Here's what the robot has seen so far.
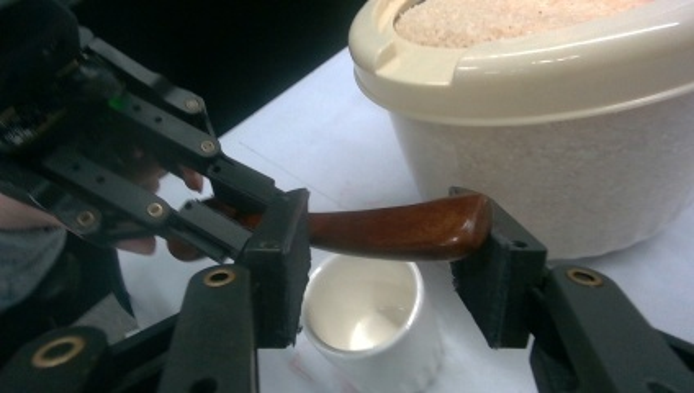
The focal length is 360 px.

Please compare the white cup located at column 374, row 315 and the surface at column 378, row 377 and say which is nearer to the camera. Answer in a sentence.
Comparing the white cup located at column 374, row 315 with the surface at column 378, row 377, the nearer to the camera is the surface at column 378, row 377.
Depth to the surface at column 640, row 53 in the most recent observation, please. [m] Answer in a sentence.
The camera is separated from the surface at column 640, row 53 in the most recent observation by 0.109 m.
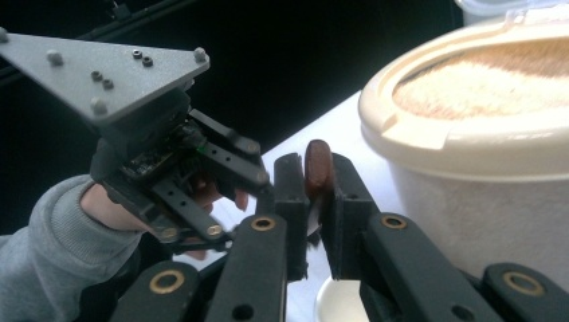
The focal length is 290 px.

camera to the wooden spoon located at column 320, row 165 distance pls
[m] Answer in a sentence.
In this image, the depth of the wooden spoon located at column 320, row 165 is roughly 0.092 m.
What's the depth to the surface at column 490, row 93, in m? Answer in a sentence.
The surface at column 490, row 93 has a depth from the camera of 0.197 m.
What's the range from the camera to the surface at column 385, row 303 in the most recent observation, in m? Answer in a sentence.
From the lens, the surface at column 385, row 303 in the most recent observation is about 0.066 m away.
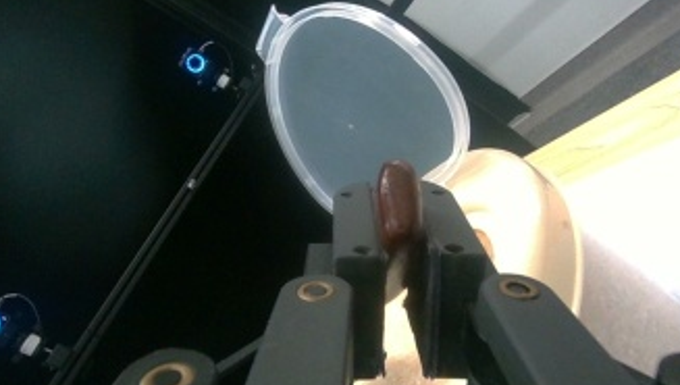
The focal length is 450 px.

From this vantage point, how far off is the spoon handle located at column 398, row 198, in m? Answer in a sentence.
Judging by eye, the spoon handle located at column 398, row 198 is 0.092 m from the camera.
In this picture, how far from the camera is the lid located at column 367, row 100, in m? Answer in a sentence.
The camera sees the lid located at column 367, row 100 at a depth of 0.257 m.
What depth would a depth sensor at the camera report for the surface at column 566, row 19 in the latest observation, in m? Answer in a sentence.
The z-distance from the camera to the surface at column 566, row 19 in the latest observation is 1.743 m.
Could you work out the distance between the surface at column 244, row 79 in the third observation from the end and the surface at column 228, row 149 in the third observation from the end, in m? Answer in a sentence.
The surface at column 228, row 149 in the third observation from the end lies at a distance from the surface at column 244, row 79 in the third observation from the end of about 0.710 m.
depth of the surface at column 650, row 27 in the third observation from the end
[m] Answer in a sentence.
From where the picture was taken, the surface at column 650, row 27 in the third observation from the end is about 0.109 m away.
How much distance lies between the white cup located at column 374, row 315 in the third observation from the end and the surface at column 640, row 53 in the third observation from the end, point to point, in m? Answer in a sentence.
distance from the white cup located at column 374, row 315 in the third observation from the end to the surface at column 640, row 53 in the third observation from the end is roughly 0.182 m
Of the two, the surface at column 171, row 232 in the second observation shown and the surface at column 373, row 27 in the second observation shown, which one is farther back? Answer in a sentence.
From the camera's viewpoint, the farther of the surface at column 171, row 232 in the second observation shown and the surface at column 373, row 27 in the second observation shown is the surface at column 373, row 27 in the second observation shown.
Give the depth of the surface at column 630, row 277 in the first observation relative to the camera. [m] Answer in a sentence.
The distance between the lens and the surface at column 630, row 277 in the first observation is 0.199 m.
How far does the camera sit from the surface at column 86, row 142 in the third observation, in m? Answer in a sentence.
In camera coordinates, the surface at column 86, row 142 in the third observation has a depth of 1.205 m.
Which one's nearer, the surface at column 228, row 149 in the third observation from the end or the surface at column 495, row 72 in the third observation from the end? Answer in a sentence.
Between the surface at column 495, row 72 in the third observation from the end and the surface at column 228, row 149 in the third observation from the end, the nearer to the camera turns out to be the surface at column 495, row 72 in the third observation from the end.
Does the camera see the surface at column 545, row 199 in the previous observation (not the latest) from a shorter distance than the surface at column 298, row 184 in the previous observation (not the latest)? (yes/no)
no
